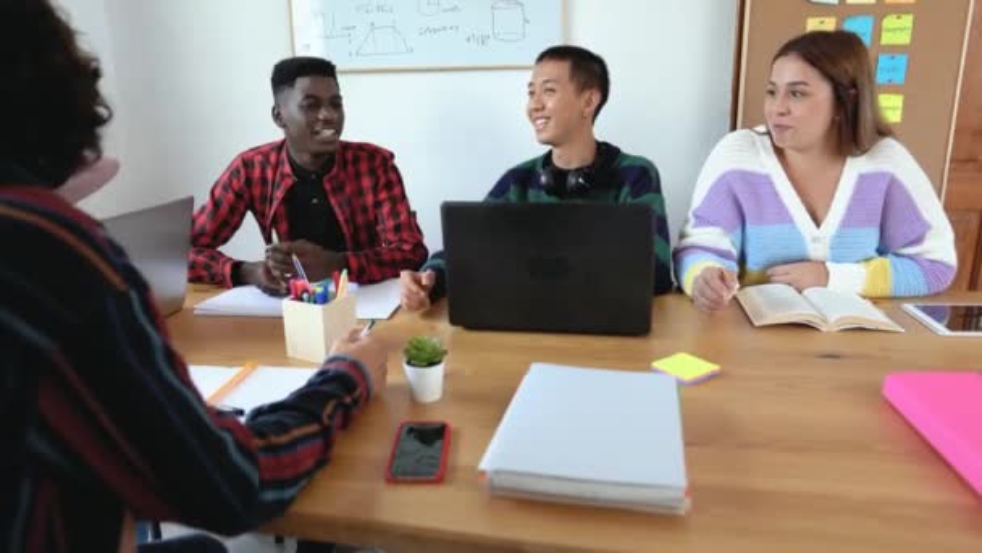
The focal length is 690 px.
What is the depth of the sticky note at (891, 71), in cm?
220.5
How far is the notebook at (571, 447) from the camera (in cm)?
71.2
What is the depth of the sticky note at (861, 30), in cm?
217.8
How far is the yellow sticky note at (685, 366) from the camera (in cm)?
98.6
